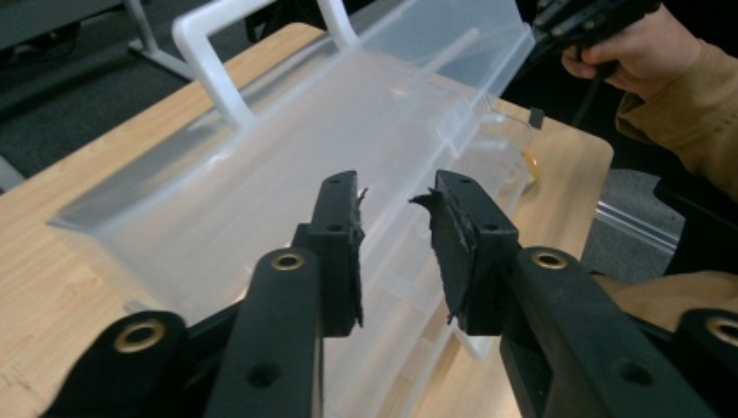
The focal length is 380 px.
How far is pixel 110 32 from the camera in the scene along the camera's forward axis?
1865mm

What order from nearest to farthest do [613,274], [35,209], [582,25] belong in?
[582,25] → [35,209] → [613,274]

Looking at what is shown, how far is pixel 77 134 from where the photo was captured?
1.430m

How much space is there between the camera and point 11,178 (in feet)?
4.047

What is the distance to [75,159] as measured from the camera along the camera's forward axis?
47.8cm

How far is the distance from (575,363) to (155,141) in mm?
564

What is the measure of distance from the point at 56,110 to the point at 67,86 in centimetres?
16.1

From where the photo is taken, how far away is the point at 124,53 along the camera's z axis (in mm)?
1769

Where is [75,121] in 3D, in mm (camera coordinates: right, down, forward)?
(-1157, -348, 1477)

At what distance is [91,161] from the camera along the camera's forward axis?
0.477 meters

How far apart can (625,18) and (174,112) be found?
1.779 feet

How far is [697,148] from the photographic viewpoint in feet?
1.291

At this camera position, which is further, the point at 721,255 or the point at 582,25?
the point at 721,255

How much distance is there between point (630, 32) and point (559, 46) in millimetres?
68

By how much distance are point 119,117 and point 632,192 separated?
2003 mm

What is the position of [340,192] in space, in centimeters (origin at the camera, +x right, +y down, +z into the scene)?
(-0.8, -0.4, 10.0)

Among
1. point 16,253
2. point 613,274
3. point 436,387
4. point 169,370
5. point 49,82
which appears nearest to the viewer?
point 169,370

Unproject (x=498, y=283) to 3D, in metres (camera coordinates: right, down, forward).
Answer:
(0.029, 0.016, 0.083)

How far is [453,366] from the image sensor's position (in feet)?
1.139

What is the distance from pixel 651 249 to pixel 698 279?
1.002 m

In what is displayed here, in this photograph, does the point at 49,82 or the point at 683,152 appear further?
the point at 49,82

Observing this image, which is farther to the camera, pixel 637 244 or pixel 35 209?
pixel 637 244

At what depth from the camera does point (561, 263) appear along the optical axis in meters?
0.073
